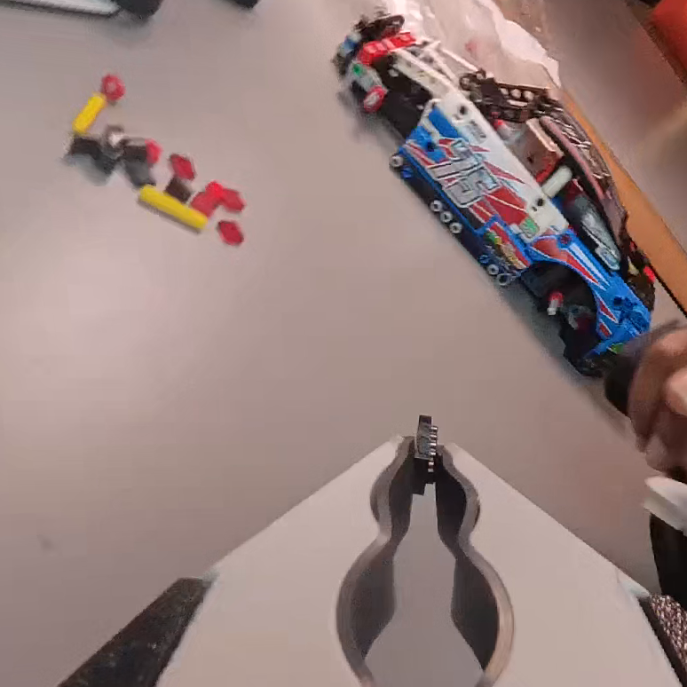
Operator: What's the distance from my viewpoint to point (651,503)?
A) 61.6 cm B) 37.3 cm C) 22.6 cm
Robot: C
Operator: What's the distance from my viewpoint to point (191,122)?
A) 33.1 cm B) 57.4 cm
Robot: A
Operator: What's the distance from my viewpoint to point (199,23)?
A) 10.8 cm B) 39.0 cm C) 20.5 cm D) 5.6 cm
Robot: B
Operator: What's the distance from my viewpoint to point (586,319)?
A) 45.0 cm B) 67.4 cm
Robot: A
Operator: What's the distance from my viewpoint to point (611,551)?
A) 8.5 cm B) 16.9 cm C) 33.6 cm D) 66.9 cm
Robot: C
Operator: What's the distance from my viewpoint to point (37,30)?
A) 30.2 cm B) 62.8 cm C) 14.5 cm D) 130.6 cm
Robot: A
